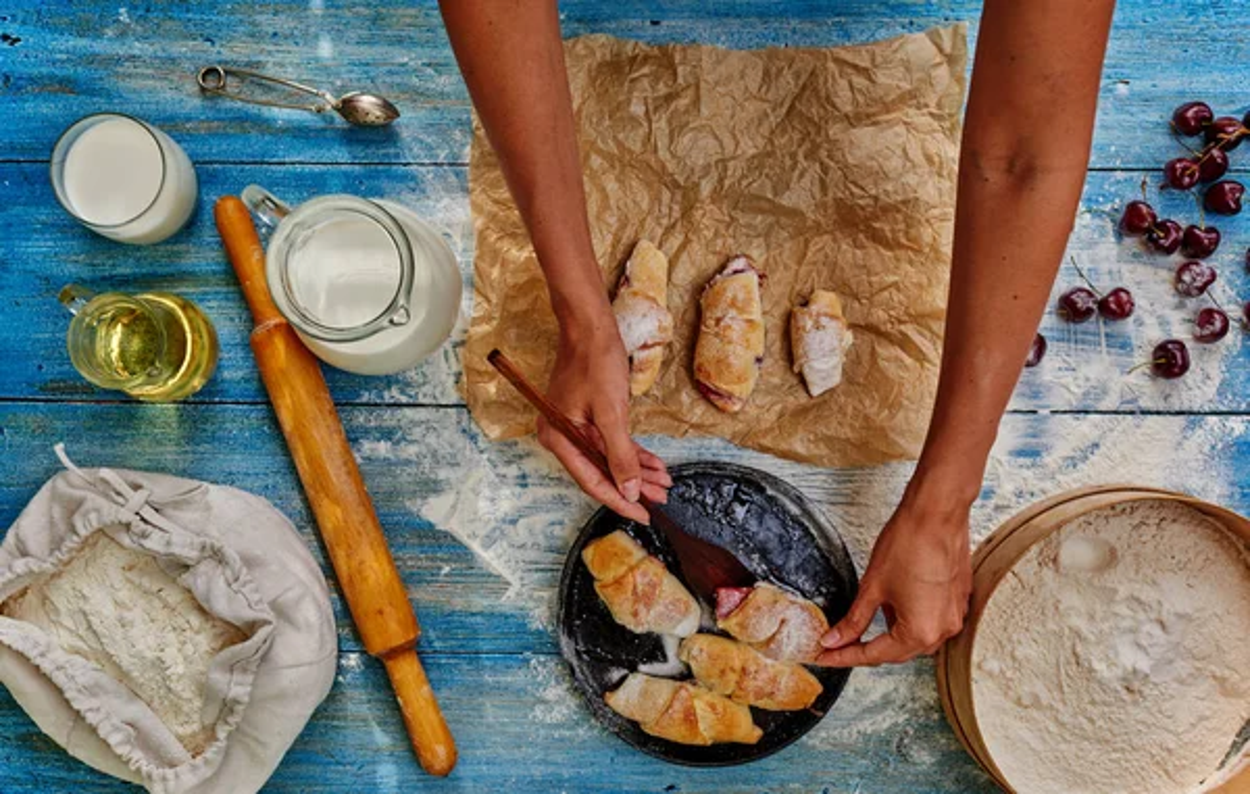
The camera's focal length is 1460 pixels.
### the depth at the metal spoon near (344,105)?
Roughly 0.970 metres from the viewpoint.

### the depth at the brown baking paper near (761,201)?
Roughly 0.962 metres from the viewpoint.

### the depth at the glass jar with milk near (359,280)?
Roughly 0.921 metres from the viewpoint.

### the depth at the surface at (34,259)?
Roughly 0.997 metres from the viewpoint.

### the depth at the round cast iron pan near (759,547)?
Roughly 0.946 metres from the viewpoint.

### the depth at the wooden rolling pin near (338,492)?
Roughly 0.956 metres from the viewpoint.

